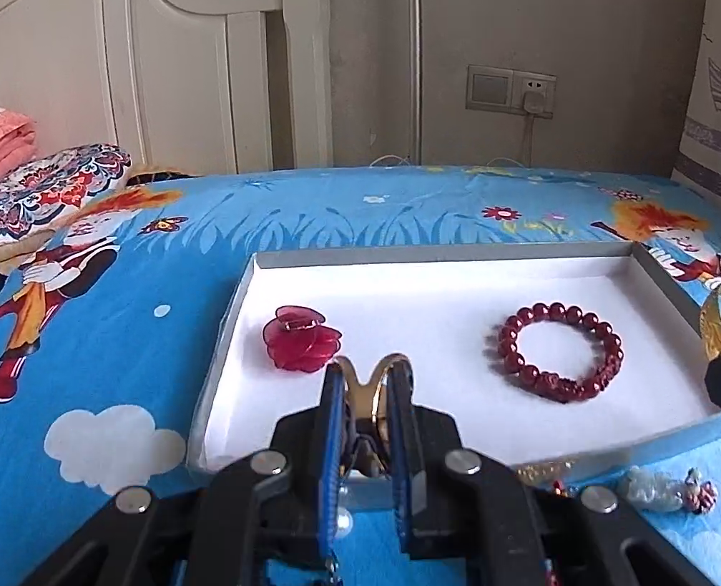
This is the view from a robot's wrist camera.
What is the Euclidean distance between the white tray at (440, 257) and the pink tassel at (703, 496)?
Estimated: 8.8 inches.

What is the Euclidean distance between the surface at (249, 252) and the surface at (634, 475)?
Estimated: 12.3 inches.

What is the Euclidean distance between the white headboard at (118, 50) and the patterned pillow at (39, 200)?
Estimated: 17.8 inches.

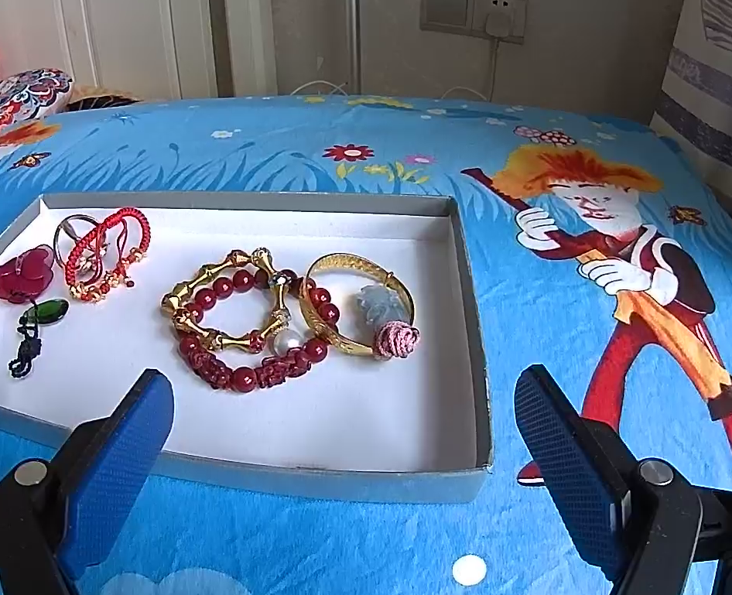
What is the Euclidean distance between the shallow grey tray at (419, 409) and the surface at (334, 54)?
Estimated: 29.2 inches.

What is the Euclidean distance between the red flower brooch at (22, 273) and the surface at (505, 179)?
Estimated: 13.8 inches.

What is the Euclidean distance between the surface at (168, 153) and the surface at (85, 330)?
Estimated: 8.7 inches.

